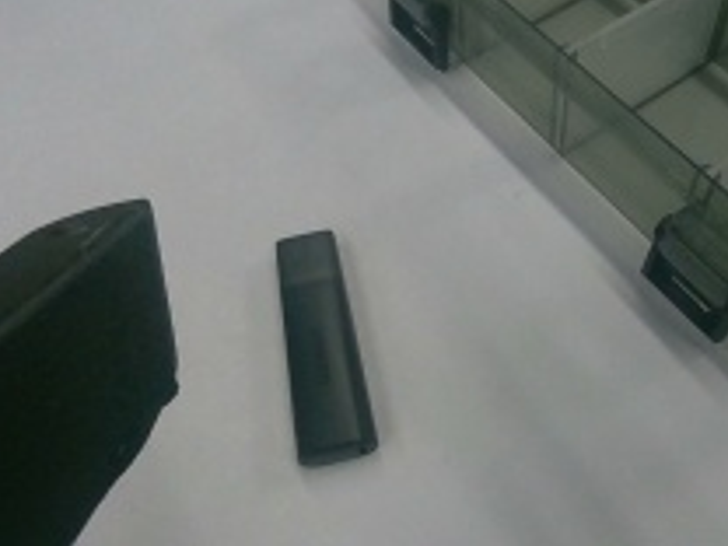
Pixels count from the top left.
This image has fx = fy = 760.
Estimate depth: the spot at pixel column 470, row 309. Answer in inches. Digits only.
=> 7.7
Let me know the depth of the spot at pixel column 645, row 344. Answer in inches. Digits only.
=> 7.2
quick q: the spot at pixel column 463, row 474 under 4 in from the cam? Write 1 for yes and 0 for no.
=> 0
